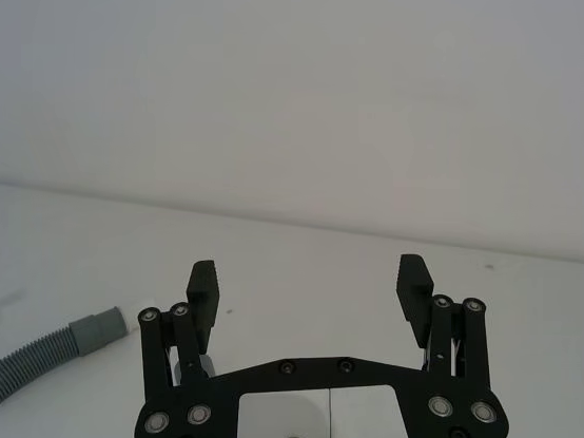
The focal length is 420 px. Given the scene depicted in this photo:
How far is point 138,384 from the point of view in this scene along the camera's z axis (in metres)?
0.32

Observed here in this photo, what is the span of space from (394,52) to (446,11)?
2.18 inches

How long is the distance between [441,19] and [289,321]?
1.033 feet

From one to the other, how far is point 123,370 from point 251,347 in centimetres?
10.7

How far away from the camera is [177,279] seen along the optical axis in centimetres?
43.3

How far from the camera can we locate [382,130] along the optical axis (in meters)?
0.46

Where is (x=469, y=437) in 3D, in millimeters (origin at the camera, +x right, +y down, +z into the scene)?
(45, 55, 102)

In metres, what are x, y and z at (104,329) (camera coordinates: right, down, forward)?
(-0.161, 0.096, 0.353)

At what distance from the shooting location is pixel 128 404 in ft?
1.01

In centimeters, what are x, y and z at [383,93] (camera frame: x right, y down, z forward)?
(9.4, -12.9, 43.2)

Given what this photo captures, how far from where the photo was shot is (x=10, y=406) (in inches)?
11.94

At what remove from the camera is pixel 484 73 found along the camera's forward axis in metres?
0.41

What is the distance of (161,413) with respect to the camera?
0.11 metres

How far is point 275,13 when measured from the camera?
40.9 cm

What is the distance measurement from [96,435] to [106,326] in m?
0.09

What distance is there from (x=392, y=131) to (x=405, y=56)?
7.8cm

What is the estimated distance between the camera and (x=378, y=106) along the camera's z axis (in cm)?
44.1

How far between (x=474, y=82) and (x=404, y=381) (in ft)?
1.24
